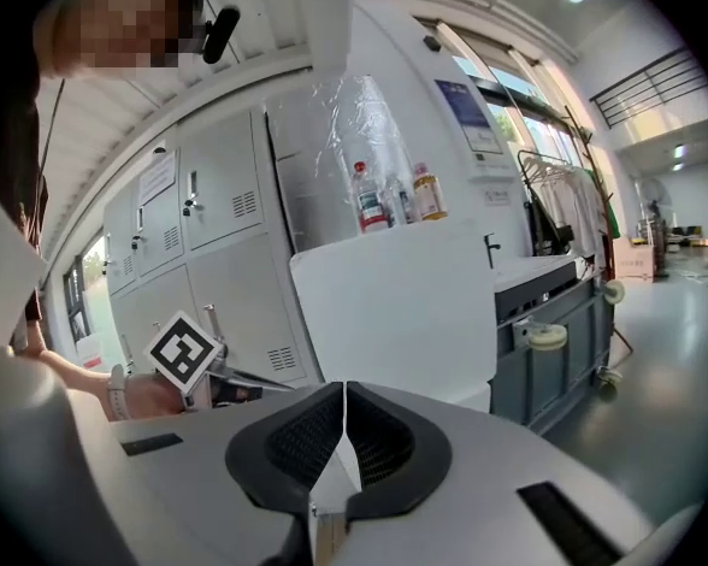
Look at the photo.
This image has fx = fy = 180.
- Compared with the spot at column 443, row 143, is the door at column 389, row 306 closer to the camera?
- yes
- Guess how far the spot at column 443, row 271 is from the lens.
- about 42.1 cm
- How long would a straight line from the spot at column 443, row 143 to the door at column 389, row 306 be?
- about 110.5 cm
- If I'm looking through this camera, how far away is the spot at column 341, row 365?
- about 42.9 cm
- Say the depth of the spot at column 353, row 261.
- about 41.3 cm
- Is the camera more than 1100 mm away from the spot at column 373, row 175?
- no
